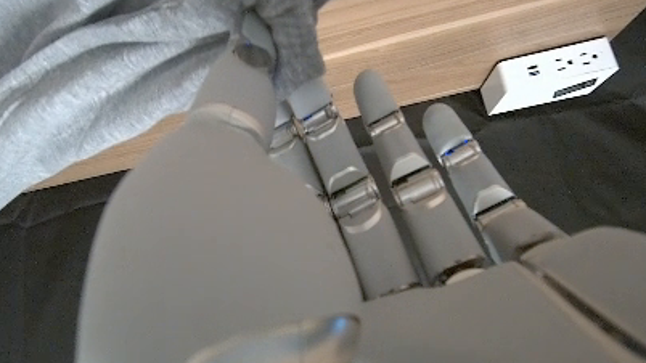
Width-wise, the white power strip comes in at 3 inches.
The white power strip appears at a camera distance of 19 inches.
